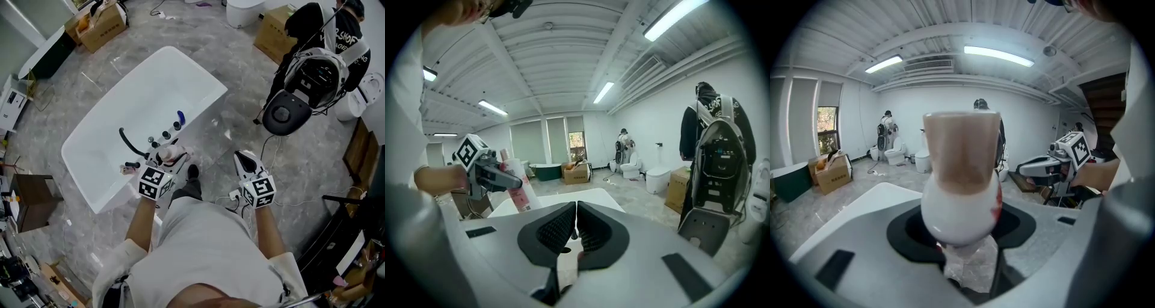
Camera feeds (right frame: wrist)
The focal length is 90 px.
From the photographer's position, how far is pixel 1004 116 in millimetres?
2451

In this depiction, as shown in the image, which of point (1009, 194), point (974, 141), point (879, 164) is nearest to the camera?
point (974, 141)

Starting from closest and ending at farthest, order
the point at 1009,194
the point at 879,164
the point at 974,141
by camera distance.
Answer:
the point at 974,141
the point at 1009,194
the point at 879,164

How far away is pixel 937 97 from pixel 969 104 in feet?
3.190

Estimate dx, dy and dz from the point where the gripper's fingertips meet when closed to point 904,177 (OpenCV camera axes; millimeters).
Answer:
(-1406, 585, 1832)

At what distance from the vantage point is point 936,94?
2464 millimetres

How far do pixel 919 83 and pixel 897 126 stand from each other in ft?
5.480

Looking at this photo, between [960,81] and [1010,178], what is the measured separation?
3254mm

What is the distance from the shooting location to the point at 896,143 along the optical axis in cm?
266.6

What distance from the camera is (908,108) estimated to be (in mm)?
2632

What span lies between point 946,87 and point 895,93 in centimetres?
197.7

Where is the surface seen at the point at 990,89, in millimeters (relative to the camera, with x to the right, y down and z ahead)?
(858, -1823, 2303)

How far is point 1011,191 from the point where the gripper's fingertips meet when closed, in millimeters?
2376

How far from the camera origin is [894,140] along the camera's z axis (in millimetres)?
2709

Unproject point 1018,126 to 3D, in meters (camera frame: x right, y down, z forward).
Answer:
(1.725, -0.787, 2.470)

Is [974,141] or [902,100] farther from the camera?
[902,100]

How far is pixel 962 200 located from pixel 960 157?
0.125 ft

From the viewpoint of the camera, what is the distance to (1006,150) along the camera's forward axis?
2542 mm

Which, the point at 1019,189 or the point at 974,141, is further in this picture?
the point at 1019,189

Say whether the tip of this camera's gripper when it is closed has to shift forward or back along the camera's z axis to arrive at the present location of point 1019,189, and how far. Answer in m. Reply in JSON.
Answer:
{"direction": "forward", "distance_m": 1.919}

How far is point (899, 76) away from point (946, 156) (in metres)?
3.501

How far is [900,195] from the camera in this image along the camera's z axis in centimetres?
79.6

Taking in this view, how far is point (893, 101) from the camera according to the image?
259.3 centimetres

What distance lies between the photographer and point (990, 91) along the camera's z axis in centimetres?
231.5

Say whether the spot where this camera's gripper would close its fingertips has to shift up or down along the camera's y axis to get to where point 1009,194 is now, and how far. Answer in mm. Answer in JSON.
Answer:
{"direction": "down", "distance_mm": 946}

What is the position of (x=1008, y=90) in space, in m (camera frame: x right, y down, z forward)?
(1.352, -1.756, 2.137)

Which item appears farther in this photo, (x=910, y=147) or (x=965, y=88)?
(x=910, y=147)
